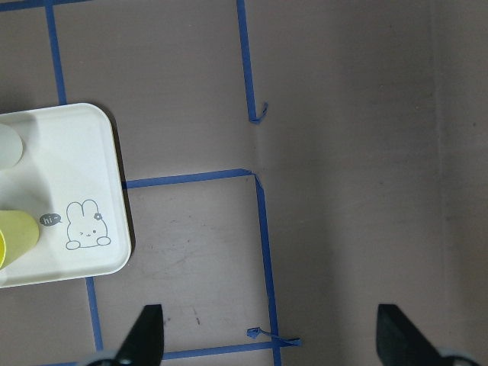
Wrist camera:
How far must the jaws travel forward to reach the level of the paper cup near (x=19, y=229)? Use centimetres.
26.3 centimeters
For alignment with the paper cup near (x=19, y=229), would you move the gripper left or right?
Left
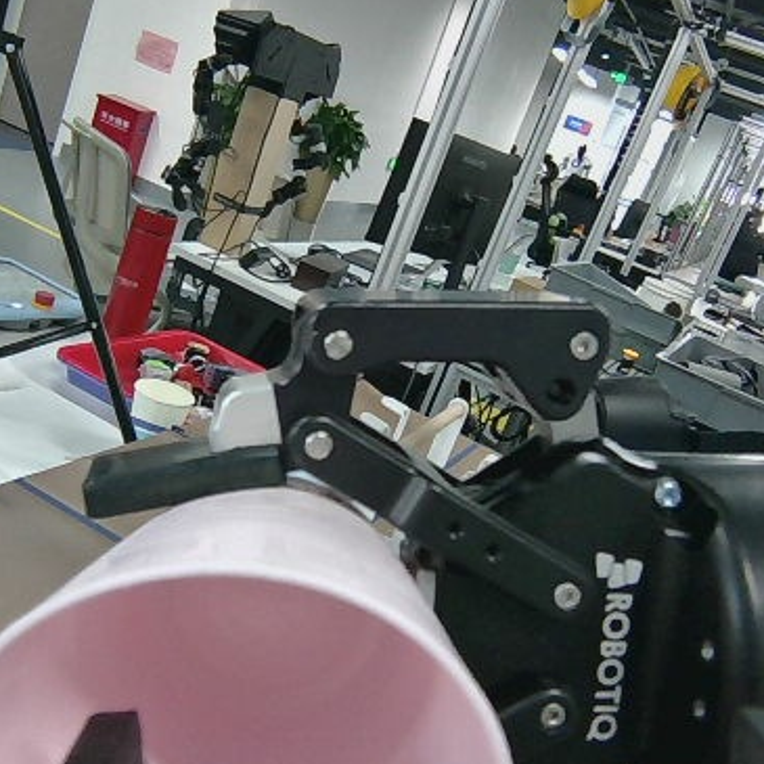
How far must the jaws travel forward to reach the level of the paper cup near (x=321, y=737)? Use centimetres.
2.1 centimeters
For alignment with the paper cup near (x=321, y=737), would you move the gripper left or right?
Left
